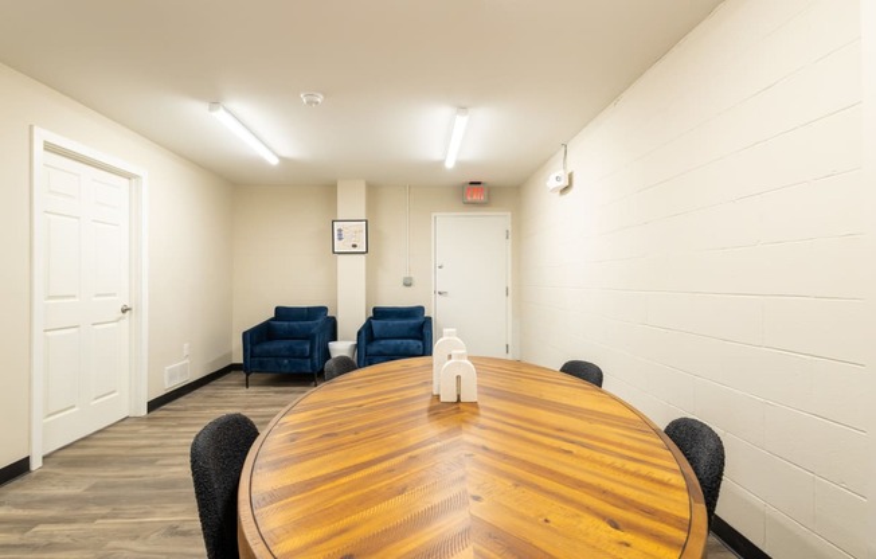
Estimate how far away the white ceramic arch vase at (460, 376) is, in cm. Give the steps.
Endpoints: (458, 350), (458, 402)
Actual size: about 19.5 cm
Size in the image = 402 - 350 = 52 px
Focal length: about 380 px
Distance from the camera = focal length * actual size / size in the image = 380 * 19.5 / 52 = 142.5 cm
